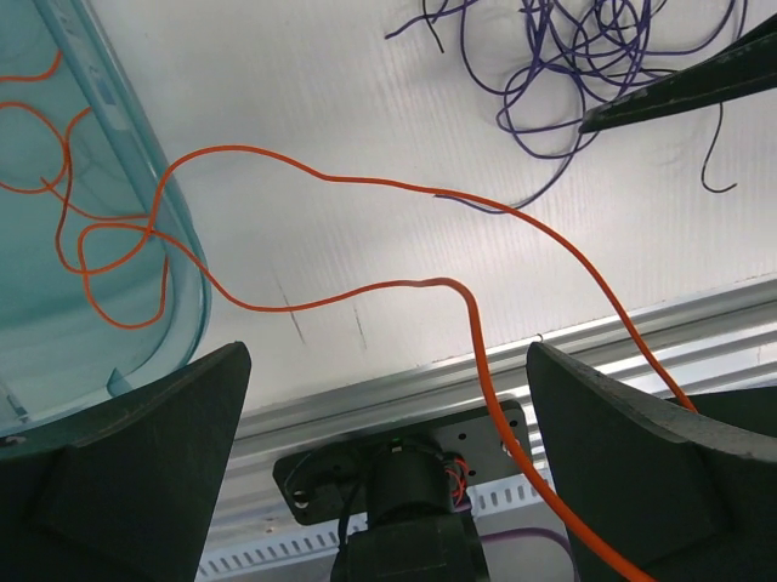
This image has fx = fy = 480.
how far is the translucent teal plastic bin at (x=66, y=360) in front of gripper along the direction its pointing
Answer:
About 9 cm
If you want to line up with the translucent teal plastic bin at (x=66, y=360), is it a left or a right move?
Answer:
Left
